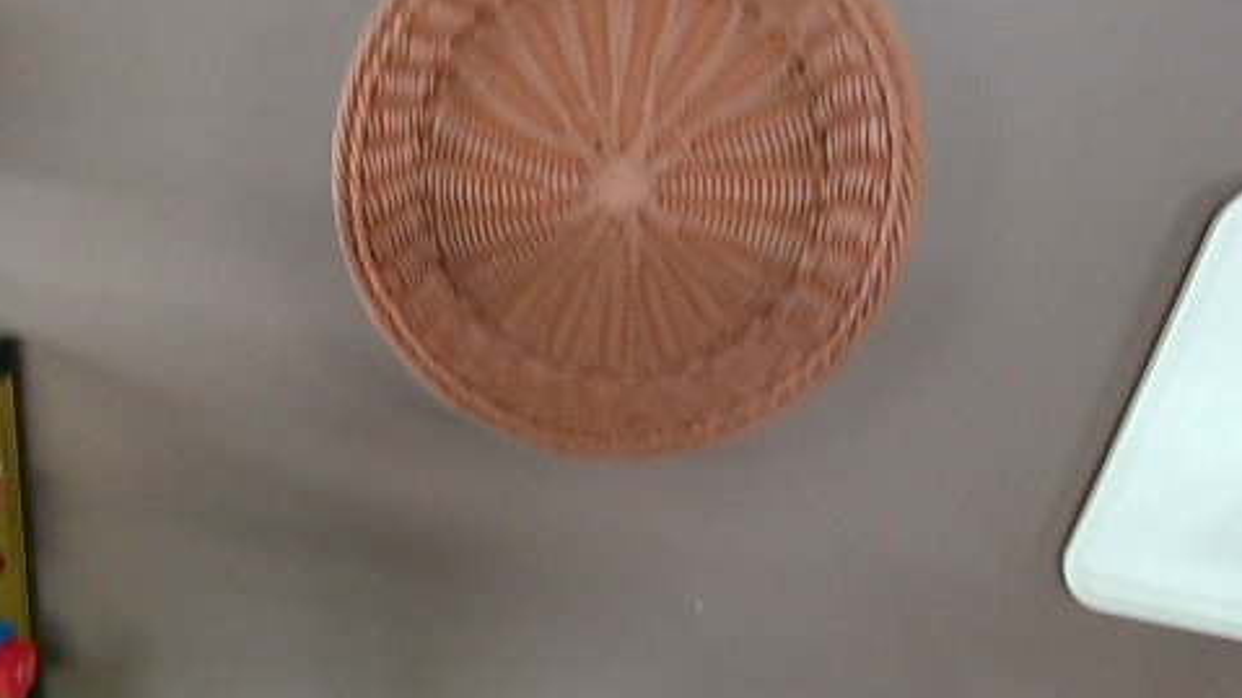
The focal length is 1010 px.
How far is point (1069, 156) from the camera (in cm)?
53.4
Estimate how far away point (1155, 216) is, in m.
0.542
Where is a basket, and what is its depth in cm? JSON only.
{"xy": [628, 156], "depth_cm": 54.1}
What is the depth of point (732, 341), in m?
0.569
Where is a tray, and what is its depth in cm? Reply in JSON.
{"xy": [1238, 432], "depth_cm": 57.8}
